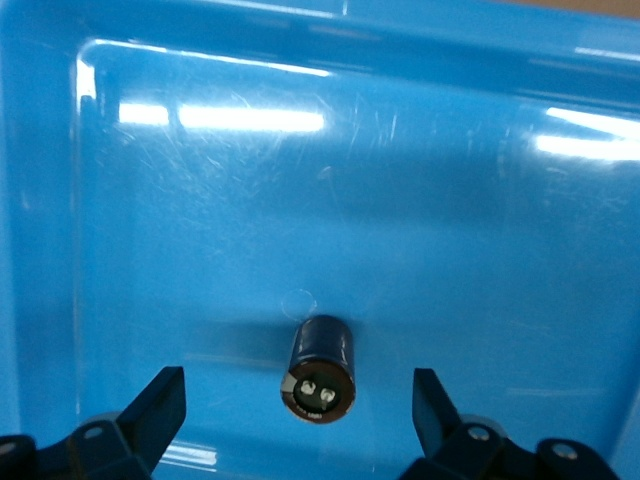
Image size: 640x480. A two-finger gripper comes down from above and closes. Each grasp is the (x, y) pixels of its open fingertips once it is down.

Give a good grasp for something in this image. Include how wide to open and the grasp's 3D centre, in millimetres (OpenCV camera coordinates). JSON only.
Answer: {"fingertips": [[268, 348], [376, 360]], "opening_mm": 51, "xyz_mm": [0, 52, 183]}

